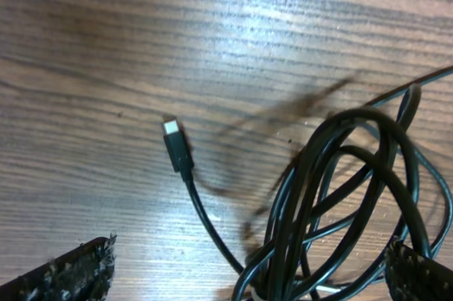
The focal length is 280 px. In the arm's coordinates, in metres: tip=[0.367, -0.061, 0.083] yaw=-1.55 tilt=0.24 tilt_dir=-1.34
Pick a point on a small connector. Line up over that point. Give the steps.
Small connector: pixel (175, 137)
Going straight down, the gripper lands at: (218, 153)
Error right in the picture ≈ -0.026 m
Error up in the picture ≈ 0.014 m
Picture right, in the arm's axes = (cos(yaw), sin(yaw)) = (cos(-1.55), sin(-1.55)) = (0.021, -1.000)
Picture up, in the arm's axes = (-sin(yaw), cos(yaw)) = (1.000, 0.021)
Move = error right × picture right + error up × picture up = -0.026 × (0.021, -1.000) + 0.014 × (1.000, 0.021) = (0.013, 0.026) m
Target = tip + move = (0.367, -0.061) + (0.013, 0.026) = (0.380, -0.035) m
Length of the move = √(0.013² + 0.026²) = 0.029 m
Lined up before moving (within 0.02 m)? 0.029 ≥ 0.02, so no
